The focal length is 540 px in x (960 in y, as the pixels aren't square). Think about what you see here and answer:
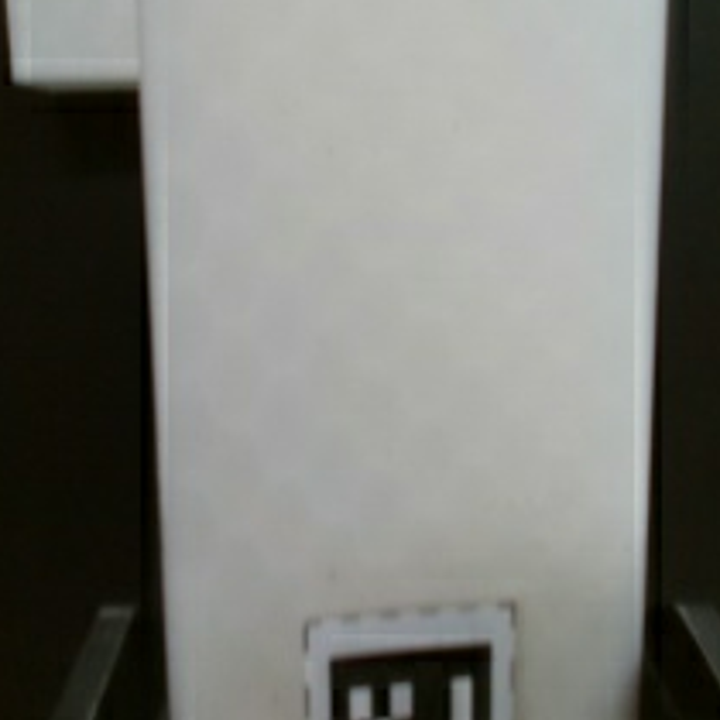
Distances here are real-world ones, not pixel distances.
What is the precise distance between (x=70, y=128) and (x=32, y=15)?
36mm

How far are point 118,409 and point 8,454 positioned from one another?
0.045 metres

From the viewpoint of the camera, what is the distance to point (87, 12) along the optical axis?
179 millimetres

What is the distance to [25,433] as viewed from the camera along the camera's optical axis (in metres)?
0.224

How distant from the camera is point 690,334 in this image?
0.799 ft

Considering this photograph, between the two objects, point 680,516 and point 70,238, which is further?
point 680,516

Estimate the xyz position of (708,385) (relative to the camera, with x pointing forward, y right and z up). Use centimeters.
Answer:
(24.7, 15.9, -0.7)

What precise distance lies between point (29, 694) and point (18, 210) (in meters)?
0.117

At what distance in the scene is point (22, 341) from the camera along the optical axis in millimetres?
219

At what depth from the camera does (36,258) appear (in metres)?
0.216

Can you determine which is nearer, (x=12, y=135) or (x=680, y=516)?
(x=12, y=135)

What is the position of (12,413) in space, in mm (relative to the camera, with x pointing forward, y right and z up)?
(222, -141, -12)

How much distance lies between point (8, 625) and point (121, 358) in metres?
0.083

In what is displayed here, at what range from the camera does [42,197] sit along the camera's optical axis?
0.700ft

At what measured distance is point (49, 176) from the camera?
0.213m

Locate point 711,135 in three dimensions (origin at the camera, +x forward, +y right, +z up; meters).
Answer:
(0.234, 0.152, 0.055)

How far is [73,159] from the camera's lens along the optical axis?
213mm

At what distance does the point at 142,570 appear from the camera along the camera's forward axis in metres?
0.235

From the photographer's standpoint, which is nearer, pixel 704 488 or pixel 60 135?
pixel 60 135

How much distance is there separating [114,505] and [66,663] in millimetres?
46
